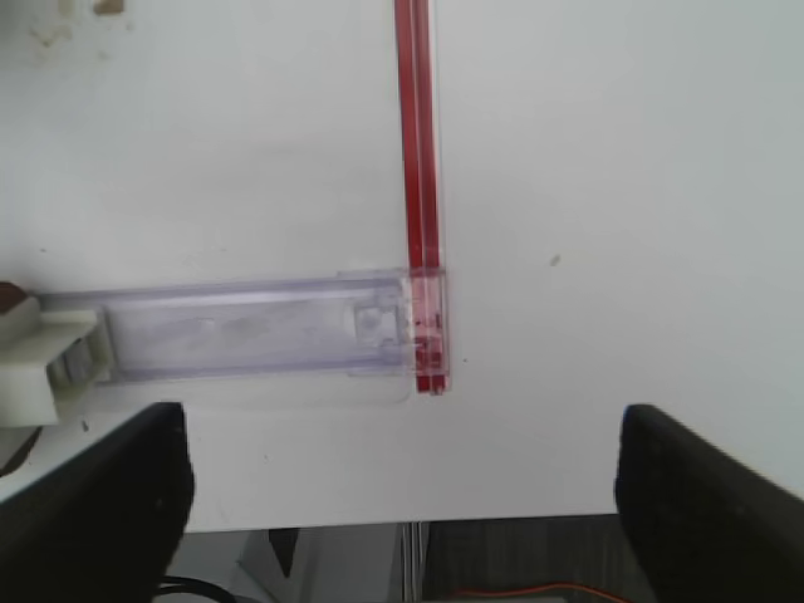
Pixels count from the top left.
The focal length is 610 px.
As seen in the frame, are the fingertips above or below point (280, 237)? below
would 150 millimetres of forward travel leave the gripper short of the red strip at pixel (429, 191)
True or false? false
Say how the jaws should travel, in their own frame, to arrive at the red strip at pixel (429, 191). right by 8 millimetres, then up by 28 millimetres, then forward by 98 millimetres
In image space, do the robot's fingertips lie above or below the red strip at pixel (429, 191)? below
